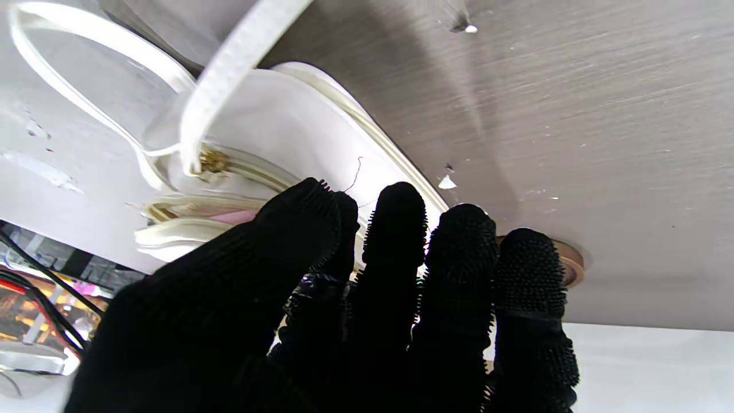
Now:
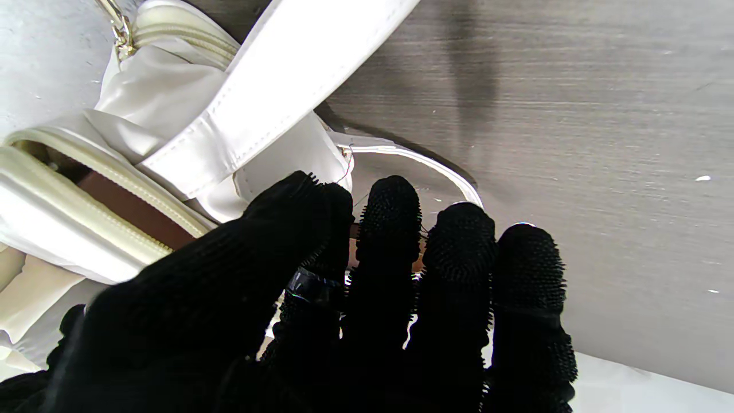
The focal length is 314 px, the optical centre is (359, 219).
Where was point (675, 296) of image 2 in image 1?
out of view
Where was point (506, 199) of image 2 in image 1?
[629, 178]
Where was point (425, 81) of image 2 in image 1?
[545, 103]
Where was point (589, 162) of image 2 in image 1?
[706, 125]
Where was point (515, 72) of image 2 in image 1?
[622, 77]
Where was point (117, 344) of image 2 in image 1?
on the gripper
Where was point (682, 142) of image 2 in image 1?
out of view
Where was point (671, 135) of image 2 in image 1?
out of view
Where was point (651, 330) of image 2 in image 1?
out of view
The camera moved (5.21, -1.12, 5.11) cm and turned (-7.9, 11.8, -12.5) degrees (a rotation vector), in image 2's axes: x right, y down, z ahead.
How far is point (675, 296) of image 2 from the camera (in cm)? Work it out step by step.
Match in image 1: out of view, so can't triangulate
Estimated depth: about 21.8 cm
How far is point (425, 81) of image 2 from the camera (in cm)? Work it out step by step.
Match in image 1: (545, 103)
Lens distortion: small
Corrected for the turn = (545, 103) rotated by (7.9, -11.8, 12.5) degrees = (497, 101)
Shift in x = 497 - 425 = 72 px
Pixels from centre = 497 - 359 = 138 px
Depth = (focal length * move right - pixels from centre * move ahead) / shift = (314 * 5.21 - 138 * 5.11) / 72 = (1635.94 - 705.18) / 72 = 930.76 / 72 = 12.9 cm
